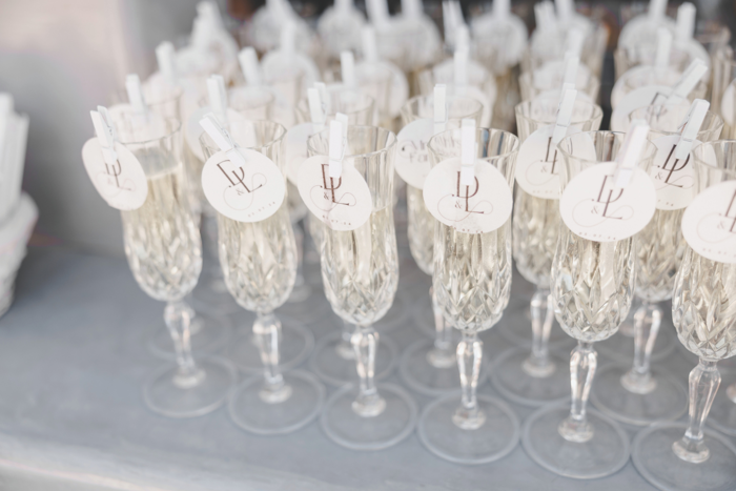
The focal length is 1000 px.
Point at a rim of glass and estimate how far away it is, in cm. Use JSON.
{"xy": [605, 131], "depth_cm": 54.1}
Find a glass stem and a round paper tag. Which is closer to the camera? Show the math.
Glass stem: pixel (698, 412), depth: about 56.9 cm
Round paper tag: pixel (607, 204), depth: about 49.4 cm
Comparison: 49.4 < 56.9
Answer: round paper tag
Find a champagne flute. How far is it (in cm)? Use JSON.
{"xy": [585, 321], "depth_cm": 54.2}
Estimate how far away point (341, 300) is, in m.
0.57
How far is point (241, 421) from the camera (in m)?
0.63
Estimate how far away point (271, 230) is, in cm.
58.4
